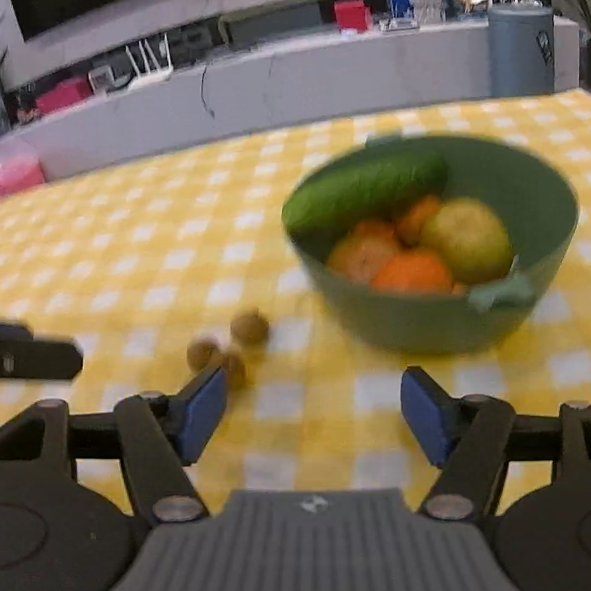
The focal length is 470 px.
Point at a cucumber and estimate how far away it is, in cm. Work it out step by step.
Location: (375, 188)
Edge pixels: (355, 163), (372, 216)
Size in the image = sqrt((372 - 355)^2 + (216 - 163)^2) = 56 px
Physical size: about 3.9 cm
Depth = focal length * physical size / size in the image = 470 * 3.9 / 56 = 32.7 cm
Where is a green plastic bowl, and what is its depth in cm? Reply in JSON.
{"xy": [536, 204], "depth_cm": 31.2}
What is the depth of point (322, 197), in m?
0.287
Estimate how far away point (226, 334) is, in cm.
34.7
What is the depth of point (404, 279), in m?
0.247
